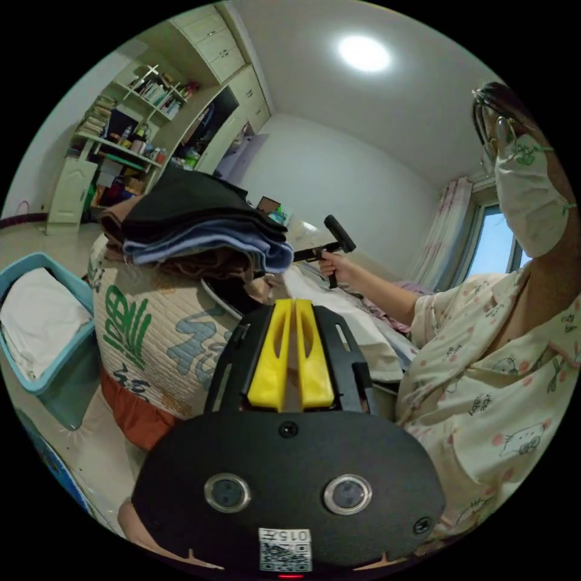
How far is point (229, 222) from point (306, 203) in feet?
13.60

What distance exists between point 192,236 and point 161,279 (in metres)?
0.16

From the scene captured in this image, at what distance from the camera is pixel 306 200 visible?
3797 mm

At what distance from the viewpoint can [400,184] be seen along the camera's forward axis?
134.96 inches

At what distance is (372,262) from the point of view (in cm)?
397.6

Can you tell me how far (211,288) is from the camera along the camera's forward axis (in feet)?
1.13

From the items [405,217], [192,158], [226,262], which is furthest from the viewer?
[405,217]

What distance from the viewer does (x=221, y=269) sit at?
376mm

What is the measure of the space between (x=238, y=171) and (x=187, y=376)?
5046mm

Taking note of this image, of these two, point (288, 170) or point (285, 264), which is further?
point (288, 170)

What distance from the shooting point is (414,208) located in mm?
3533

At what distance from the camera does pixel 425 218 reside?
139.05 inches

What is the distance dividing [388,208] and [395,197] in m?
0.40

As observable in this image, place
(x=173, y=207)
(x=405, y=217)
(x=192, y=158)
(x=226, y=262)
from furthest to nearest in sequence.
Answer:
(x=405, y=217)
(x=192, y=158)
(x=226, y=262)
(x=173, y=207)

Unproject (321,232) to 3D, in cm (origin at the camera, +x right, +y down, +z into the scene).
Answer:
(66.0, -155.6, 390.9)

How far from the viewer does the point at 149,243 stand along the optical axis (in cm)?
25.1

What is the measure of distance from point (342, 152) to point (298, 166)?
1.24 meters

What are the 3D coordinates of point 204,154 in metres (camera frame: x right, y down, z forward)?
(-1.921, -3.035, 2.564)

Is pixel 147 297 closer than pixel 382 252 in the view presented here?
Yes

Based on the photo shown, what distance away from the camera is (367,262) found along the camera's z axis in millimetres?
3983

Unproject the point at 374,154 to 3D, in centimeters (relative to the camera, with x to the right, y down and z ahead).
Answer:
(218.5, -381.2, 329.6)

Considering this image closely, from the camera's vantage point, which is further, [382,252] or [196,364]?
[382,252]

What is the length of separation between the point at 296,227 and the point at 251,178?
184.4cm
